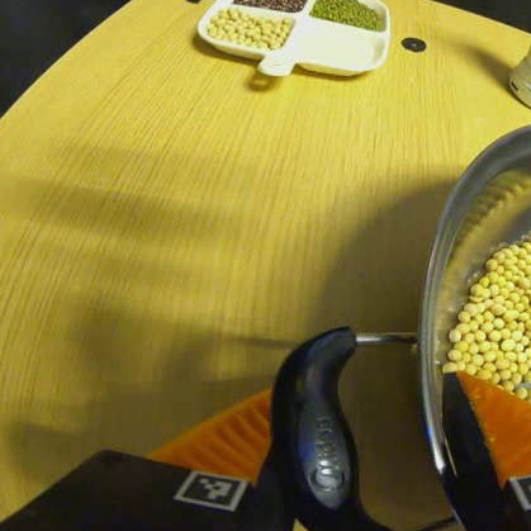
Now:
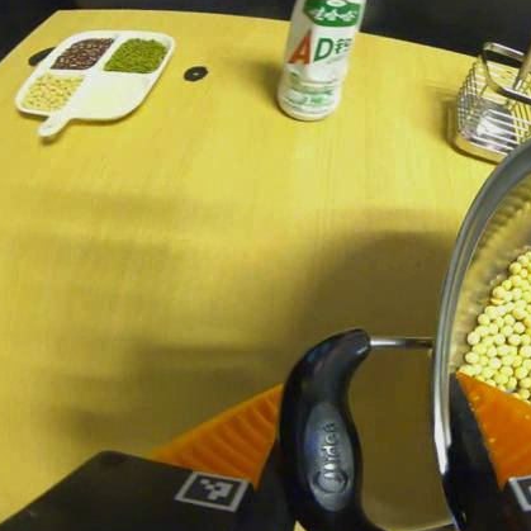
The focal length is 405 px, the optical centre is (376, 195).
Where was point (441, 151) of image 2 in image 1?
out of view
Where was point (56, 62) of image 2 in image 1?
[238, 1]
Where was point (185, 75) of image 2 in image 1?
[404, 44]
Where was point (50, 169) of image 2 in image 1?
[273, 119]
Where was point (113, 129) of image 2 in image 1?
[348, 87]
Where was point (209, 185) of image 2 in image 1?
hidden
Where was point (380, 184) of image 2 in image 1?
out of view
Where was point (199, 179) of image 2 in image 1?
hidden
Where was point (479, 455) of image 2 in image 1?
on the gripper
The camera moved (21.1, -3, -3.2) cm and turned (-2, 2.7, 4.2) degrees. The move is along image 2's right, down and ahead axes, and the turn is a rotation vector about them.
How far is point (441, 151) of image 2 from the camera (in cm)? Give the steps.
Match in image 1: out of view, so can't triangulate
Depth ~ 42.9 cm
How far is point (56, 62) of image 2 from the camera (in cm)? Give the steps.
Match in image 1: (238, 1)
Lens distortion: too large to triangulate
Depth ~ 33.3 cm
